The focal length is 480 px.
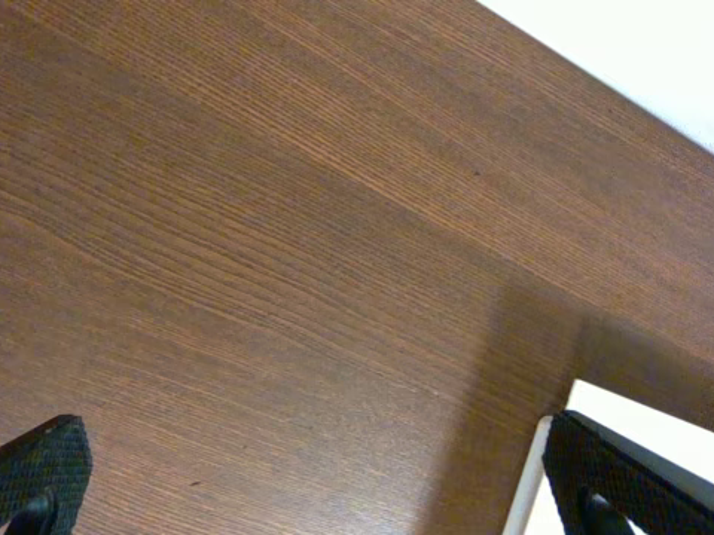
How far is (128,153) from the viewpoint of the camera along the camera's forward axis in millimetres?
256

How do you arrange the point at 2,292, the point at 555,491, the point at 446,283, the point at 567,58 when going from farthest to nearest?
the point at 567,58 > the point at 446,283 > the point at 2,292 > the point at 555,491

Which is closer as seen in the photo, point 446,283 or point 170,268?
point 170,268

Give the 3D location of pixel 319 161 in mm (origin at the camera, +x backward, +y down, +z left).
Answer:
(-291, -64, 23)

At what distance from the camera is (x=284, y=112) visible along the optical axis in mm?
284

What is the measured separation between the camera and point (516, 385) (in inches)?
13.17

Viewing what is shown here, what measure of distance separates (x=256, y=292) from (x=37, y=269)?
0.381ft

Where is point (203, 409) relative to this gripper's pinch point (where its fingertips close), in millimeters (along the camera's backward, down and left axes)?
(-173, 47, 80)

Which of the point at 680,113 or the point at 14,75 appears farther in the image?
the point at 680,113

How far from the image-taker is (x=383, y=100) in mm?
304

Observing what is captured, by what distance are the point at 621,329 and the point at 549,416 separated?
86 mm

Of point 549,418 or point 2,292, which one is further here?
point 549,418

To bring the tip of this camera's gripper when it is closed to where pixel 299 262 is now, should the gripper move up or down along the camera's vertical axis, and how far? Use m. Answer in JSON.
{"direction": "up", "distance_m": 0.037}

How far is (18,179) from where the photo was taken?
0.239 m

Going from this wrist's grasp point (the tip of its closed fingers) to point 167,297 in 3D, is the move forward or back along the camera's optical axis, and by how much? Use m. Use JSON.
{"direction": "forward", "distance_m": 0.167}

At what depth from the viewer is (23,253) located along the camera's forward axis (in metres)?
0.239

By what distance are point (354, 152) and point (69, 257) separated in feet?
0.569

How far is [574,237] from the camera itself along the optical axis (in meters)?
0.350

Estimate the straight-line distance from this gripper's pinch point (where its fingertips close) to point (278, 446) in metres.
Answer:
0.204

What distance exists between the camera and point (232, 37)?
275 millimetres

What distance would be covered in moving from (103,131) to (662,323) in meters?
0.403

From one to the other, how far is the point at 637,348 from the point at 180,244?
329mm

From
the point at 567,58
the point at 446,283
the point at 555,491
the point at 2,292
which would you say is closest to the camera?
the point at 555,491

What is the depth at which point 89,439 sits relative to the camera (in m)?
0.249

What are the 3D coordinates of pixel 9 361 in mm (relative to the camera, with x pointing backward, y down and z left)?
(-237, 49, 181)

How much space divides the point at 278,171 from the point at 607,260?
0.800 ft

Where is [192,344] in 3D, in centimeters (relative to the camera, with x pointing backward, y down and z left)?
(-26.6, 4.3, 9.3)
